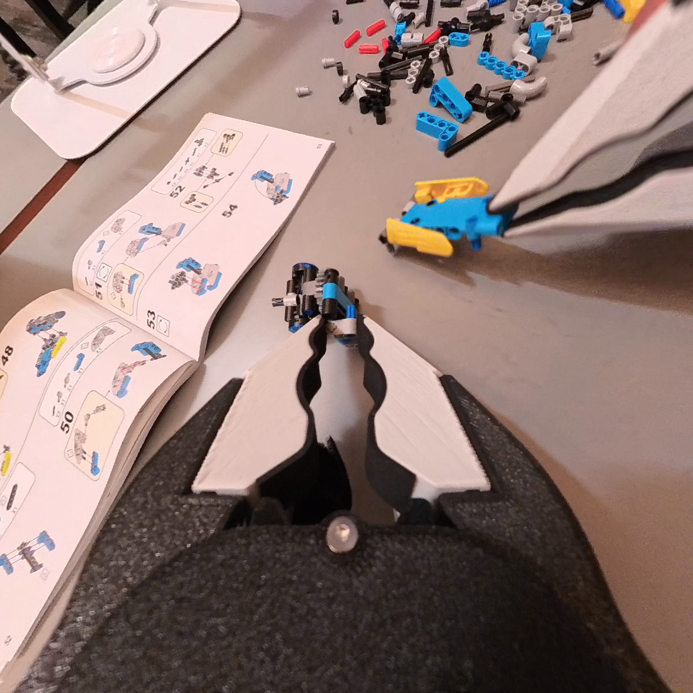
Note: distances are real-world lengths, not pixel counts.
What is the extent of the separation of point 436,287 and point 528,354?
0.060 m

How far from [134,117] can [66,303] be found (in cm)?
19.3

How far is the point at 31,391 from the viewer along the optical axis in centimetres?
17.6

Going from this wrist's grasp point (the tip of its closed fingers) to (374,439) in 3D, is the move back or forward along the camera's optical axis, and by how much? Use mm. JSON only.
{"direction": "back", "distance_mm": 77}

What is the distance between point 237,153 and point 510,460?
10.61 inches

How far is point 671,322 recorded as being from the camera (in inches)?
5.65

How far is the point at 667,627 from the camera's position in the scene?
11.3 cm

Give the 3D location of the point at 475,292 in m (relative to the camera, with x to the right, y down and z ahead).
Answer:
(0.073, -0.031, 0.165)

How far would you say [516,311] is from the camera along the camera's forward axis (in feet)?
0.519

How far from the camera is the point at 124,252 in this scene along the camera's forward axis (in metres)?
0.202

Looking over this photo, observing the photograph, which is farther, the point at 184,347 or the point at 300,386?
the point at 184,347

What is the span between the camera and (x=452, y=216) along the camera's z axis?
0.138 meters

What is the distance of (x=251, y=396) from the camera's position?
8.6 centimetres

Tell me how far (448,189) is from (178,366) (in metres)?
0.177

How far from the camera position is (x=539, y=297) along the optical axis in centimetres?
15.8

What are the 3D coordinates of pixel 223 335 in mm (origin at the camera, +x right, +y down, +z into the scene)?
(-79, -7, 186)

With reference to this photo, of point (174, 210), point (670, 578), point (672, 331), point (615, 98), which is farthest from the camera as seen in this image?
point (174, 210)

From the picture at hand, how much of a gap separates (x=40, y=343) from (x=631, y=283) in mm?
343

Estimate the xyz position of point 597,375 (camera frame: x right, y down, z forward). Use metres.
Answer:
(0.123, 0.014, 0.143)

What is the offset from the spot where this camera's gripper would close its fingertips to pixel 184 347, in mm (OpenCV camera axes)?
(-102, 15, 31)

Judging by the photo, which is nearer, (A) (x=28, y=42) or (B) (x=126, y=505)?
(B) (x=126, y=505)

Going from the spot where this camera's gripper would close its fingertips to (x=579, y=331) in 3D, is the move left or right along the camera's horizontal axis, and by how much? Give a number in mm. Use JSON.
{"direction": "right", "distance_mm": 120}

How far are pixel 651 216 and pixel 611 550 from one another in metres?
0.133

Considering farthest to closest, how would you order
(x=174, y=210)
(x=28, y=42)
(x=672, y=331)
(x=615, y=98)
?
(x=28, y=42) > (x=174, y=210) > (x=672, y=331) > (x=615, y=98)

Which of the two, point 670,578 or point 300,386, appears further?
point 670,578

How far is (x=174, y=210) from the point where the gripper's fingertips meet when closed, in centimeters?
16.6

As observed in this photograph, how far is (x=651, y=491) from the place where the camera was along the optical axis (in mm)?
126
